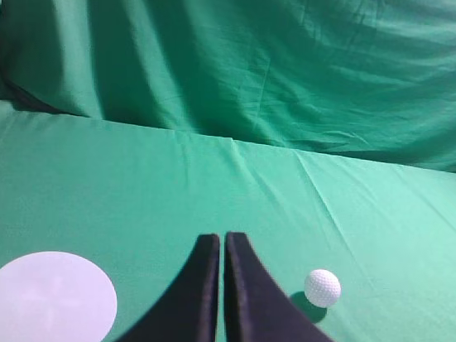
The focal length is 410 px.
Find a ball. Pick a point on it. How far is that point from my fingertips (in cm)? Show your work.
Where the fingertips would meet: at (225, 263), depth ≈ 12.0 cm
Ball: at (321, 286), depth ≈ 43.1 cm
Forward = object depth - fingertip depth = 43.1 - 12.0 = 31.1 cm
Right of the fingertips ≈ 10.7 cm
Down from the fingertips ≈ 10.5 cm
Total distance = √(forward² + right² + down²) = √(31.1² + 10.7² + 10.5²) = 34.5 cm
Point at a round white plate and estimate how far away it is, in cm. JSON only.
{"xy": [49, 303], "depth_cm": 37.4}
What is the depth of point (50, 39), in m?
0.643
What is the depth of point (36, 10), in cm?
61.9
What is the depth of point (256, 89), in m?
0.773
